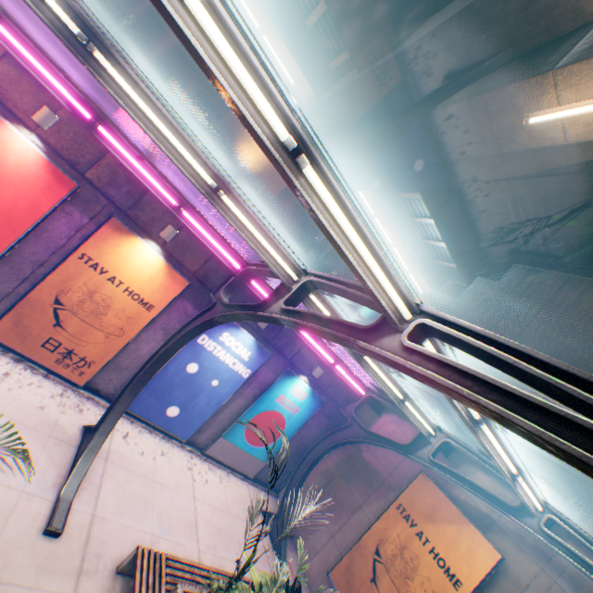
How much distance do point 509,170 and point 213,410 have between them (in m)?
12.1

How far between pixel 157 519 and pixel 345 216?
8.89m

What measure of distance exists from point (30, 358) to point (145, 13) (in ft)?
89.7

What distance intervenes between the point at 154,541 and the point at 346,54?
56.4 feet

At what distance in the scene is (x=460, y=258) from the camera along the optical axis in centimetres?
1432

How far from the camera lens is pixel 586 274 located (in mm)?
12000

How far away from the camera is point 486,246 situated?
12.6 m

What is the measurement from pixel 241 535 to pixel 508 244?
50.4ft

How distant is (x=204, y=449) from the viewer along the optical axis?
11008 mm

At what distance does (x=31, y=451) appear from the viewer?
21.0 ft

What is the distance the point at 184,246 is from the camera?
8758 millimetres

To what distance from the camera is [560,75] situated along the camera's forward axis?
5285mm

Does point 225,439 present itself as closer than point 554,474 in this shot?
No

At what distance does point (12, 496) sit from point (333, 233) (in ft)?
24.8

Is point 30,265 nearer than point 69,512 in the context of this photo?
No

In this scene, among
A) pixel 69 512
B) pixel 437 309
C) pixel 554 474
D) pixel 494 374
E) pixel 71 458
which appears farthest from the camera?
pixel 437 309

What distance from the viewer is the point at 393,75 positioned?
28.1ft

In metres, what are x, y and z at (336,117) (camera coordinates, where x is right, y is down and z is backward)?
(1.63, -7.24, -11.97)

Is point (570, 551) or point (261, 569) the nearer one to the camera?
point (570, 551)

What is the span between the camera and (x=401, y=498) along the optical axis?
941cm

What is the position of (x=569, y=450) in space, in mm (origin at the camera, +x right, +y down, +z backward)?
(1753, 991, -1904)

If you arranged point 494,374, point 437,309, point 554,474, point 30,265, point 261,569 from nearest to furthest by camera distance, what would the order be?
point 30,265, point 554,474, point 261,569, point 494,374, point 437,309

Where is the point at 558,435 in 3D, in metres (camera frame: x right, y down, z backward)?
(1.80, 0.95, -2.04)
